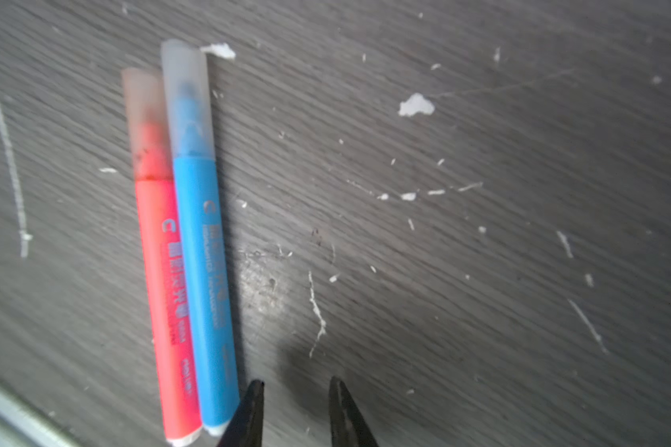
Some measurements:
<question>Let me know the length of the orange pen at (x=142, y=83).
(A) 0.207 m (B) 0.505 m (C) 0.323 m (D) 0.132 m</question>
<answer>D</answer>
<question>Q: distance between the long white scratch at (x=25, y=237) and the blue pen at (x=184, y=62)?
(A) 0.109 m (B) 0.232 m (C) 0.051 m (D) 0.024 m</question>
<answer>A</answer>
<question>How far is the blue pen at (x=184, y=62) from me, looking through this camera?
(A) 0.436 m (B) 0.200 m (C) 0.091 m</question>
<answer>C</answer>
